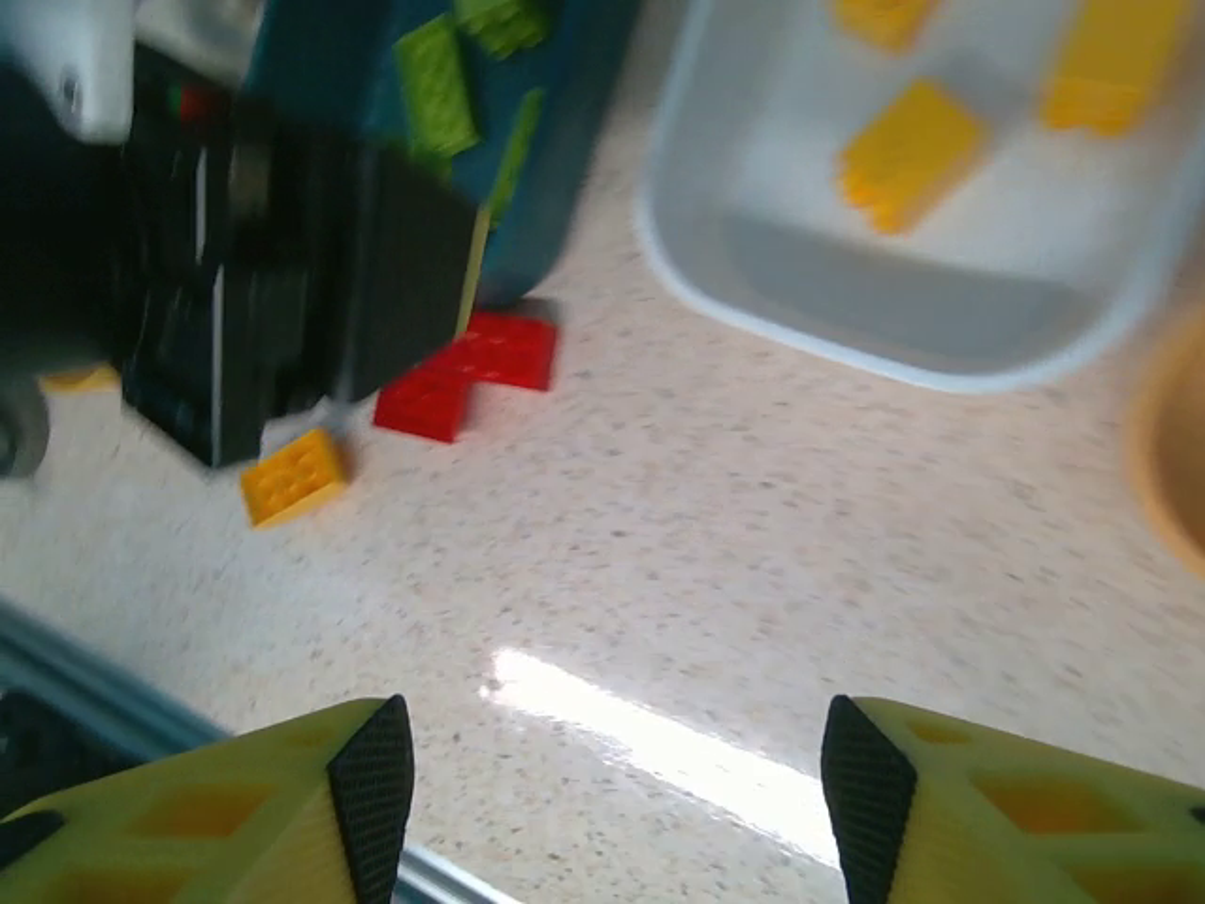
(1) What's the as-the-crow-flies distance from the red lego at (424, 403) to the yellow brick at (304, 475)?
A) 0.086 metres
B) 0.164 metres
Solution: A
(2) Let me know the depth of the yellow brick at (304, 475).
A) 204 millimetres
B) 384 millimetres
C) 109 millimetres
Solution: B
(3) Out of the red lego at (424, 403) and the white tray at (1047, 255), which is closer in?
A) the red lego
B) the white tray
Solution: B
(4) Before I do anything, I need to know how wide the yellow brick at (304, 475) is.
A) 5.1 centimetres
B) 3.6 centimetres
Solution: B
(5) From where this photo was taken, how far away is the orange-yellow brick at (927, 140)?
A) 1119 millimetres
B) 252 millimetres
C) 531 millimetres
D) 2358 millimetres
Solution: B
